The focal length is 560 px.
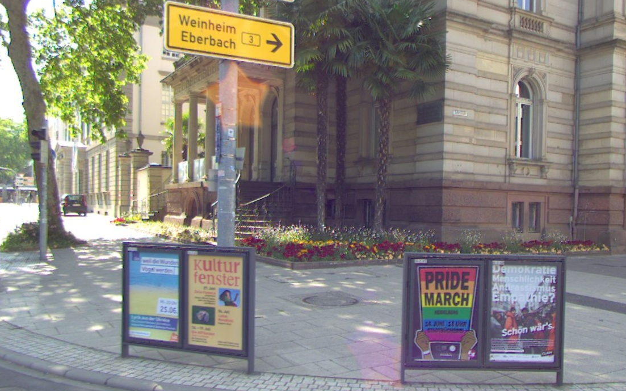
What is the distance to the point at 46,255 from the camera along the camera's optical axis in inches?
527

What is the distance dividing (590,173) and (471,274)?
628 inches

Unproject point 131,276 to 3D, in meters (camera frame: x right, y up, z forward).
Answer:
(-1.78, -0.76, 5.52)

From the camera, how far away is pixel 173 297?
5.23 metres

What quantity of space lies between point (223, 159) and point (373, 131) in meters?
12.9

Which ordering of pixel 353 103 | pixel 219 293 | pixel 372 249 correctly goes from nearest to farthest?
pixel 219 293 → pixel 372 249 → pixel 353 103

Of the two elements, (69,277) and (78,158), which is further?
(78,158)

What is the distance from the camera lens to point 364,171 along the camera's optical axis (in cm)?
1924

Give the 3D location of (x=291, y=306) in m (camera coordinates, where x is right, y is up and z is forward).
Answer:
(-0.29, -1.45, 7.57)

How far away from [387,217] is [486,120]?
4.20m

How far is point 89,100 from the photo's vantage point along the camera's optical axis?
2280cm

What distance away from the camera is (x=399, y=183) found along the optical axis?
57.6 feet

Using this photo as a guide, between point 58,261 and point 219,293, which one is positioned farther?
point 58,261

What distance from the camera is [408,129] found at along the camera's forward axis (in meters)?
17.5

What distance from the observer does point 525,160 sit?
1814 centimetres

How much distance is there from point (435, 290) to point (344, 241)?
341 inches

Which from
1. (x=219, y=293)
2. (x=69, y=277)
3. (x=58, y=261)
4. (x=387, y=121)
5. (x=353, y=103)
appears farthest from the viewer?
(x=353, y=103)

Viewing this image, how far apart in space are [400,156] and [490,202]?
3.10 meters

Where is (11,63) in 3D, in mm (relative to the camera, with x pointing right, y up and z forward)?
(-9251, 3888, 17514)

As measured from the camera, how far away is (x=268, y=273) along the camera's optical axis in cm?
1038

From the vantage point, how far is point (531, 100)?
18492 millimetres

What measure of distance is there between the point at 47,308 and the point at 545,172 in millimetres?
16158

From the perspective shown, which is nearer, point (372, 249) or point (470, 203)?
point (372, 249)
